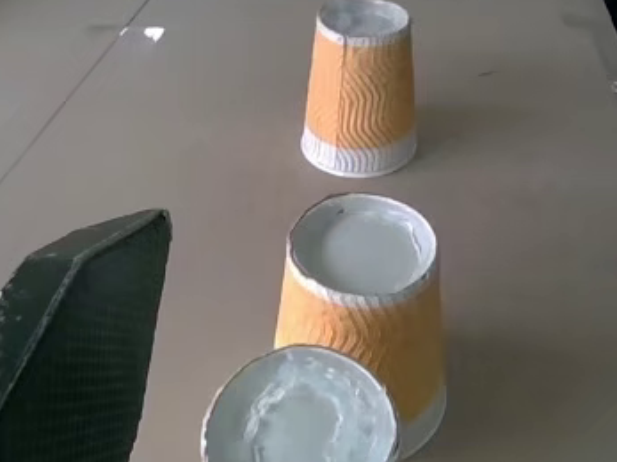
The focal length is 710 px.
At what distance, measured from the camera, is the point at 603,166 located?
402 millimetres

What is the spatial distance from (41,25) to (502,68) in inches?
14.06

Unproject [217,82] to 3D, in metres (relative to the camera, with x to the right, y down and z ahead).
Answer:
(-0.062, -0.102, 0.482)

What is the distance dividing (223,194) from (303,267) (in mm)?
172

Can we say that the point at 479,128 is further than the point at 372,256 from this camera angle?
Yes

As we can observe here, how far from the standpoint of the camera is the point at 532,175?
1.313 ft

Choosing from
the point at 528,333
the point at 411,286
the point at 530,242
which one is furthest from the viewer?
the point at 530,242

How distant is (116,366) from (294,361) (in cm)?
12.3

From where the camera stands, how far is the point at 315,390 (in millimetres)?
195

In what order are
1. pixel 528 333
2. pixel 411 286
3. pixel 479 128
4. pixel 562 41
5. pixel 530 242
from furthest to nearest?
pixel 562 41
pixel 479 128
pixel 530 242
pixel 528 333
pixel 411 286

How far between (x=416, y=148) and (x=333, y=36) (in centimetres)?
9.8

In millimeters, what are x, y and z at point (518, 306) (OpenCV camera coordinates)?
(98, 35, 324)

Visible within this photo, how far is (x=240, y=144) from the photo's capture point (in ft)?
1.407

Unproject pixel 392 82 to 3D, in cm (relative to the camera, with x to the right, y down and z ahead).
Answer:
(4.5, -8.1, 37.5)

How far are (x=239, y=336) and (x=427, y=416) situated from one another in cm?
9.2

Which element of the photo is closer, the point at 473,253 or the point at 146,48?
the point at 473,253

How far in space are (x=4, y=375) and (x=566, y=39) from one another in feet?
1.753

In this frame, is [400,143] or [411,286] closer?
[411,286]

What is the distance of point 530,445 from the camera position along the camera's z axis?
0.270 metres

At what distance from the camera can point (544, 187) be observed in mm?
391

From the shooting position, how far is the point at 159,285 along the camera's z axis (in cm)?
9.8

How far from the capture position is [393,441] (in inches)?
7.08

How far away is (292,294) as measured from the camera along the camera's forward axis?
23.9 cm
